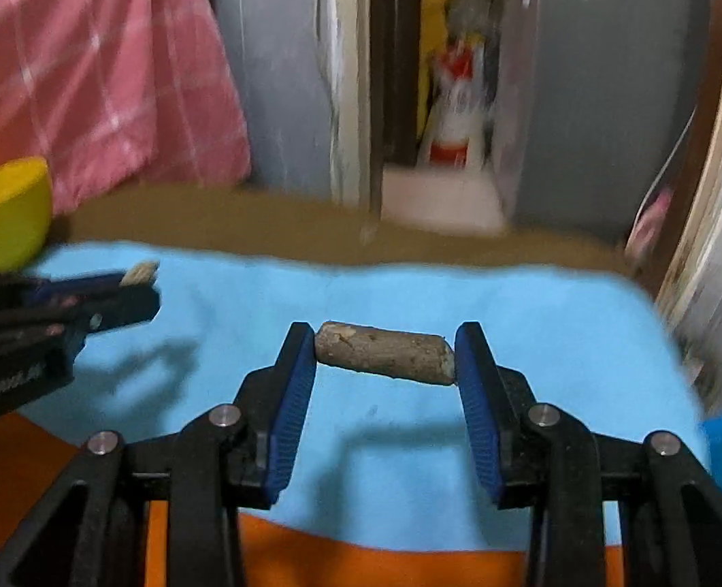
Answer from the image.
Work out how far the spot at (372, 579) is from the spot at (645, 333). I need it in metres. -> 0.16
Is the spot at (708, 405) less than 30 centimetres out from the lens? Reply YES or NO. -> NO
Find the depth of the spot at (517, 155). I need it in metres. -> 1.05
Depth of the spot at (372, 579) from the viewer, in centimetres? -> 12
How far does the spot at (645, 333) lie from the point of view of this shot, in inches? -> 7
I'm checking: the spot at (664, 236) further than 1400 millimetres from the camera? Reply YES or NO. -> NO
